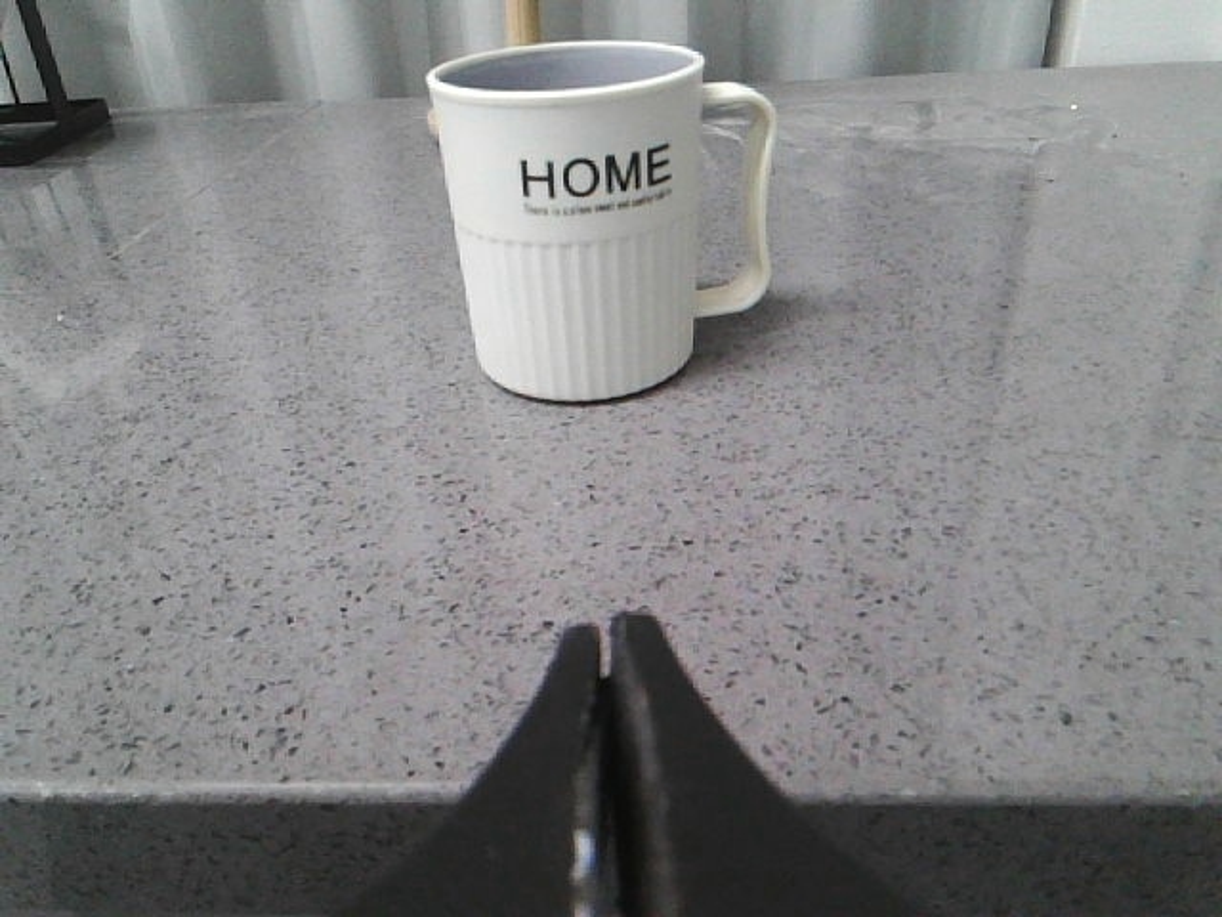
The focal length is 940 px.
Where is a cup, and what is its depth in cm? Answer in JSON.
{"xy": [583, 218], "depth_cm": 26.7}
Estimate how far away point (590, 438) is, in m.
0.29
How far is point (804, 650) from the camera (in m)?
0.20
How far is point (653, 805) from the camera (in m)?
0.07
